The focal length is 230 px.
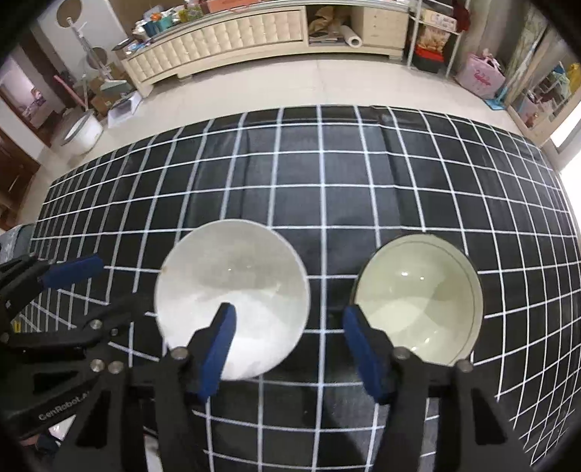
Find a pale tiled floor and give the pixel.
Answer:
(289, 85)

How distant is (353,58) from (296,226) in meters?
1.402

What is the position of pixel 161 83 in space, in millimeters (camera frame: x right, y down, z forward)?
(-922, -1112, 1206)

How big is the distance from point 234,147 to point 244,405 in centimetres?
27.8

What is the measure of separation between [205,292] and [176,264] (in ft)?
0.120

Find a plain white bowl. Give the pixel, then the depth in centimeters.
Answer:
[231, 293], 19.0 centimeters

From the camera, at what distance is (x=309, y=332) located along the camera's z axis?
18.0cm

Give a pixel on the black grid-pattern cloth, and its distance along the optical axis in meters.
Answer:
[326, 180], 0.232 meters

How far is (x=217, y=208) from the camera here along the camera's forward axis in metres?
0.234

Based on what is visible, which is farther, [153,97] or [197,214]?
[153,97]

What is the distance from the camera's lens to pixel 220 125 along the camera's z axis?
0.932 feet

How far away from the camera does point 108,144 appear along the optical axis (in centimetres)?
103.3

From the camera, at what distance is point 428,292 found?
6.60 inches

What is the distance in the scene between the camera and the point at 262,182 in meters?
0.240

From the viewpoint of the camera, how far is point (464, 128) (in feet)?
0.816

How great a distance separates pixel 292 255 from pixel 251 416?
150 mm

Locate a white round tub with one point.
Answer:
[80, 131]

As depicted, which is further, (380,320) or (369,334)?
(380,320)

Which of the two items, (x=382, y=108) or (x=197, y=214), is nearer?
(x=197, y=214)

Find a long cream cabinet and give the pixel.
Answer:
(228,40)

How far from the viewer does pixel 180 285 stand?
0.525 ft

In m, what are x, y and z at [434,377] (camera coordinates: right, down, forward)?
(0.053, 0.051, 0.061)
